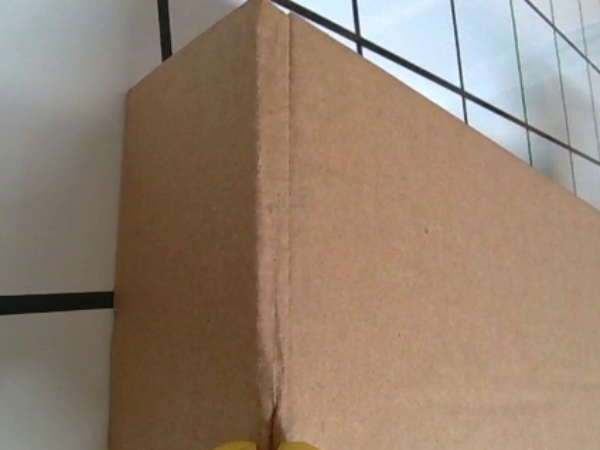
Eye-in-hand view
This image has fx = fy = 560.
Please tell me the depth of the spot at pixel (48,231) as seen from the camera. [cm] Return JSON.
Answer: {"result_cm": 11.9}
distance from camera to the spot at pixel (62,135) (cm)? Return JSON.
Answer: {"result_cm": 12.6}
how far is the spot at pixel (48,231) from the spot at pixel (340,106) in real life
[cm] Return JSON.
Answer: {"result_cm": 7.0}
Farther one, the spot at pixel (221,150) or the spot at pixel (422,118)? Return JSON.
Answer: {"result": "spot at pixel (422,118)"}
